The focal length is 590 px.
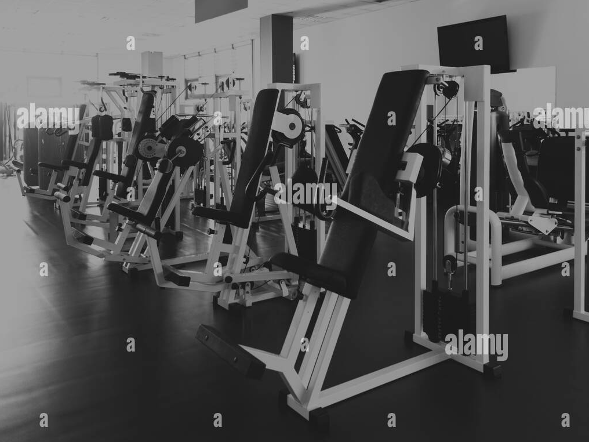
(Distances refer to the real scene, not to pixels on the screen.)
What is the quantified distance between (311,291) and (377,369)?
72 centimetres

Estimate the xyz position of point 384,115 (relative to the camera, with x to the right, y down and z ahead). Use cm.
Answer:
(35, -42, 235)

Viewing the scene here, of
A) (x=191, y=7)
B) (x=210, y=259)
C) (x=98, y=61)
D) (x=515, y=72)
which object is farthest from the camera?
(x=98, y=61)

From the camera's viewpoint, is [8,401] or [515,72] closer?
[8,401]

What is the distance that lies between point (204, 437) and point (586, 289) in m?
2.48

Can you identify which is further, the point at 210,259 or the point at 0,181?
the point at 0,181

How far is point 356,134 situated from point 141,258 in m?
2.92

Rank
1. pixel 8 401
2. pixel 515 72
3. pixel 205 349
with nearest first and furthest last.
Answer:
pixel 8 401 → pixel 205 349 → pixel 515 72

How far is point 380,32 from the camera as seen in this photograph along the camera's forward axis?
33.3 feet

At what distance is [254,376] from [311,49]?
10624mm

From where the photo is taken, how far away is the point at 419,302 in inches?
115

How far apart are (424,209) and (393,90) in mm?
652

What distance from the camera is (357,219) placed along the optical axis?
2221mm

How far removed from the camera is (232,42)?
1347 cm

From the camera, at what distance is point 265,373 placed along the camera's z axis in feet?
8.76

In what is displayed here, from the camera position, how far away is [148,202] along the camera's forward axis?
13.0 ft

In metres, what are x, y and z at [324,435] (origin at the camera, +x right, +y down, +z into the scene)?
(0.11, 0.76, 2.12)

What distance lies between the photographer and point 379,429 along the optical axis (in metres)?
2.15

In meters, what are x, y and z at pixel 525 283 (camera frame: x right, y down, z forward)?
(1.61, 0.44, 4.11)

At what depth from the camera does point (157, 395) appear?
2436 millimetres

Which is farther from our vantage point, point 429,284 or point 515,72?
point 515,72

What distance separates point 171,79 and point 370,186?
163 inches

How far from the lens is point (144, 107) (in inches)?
200
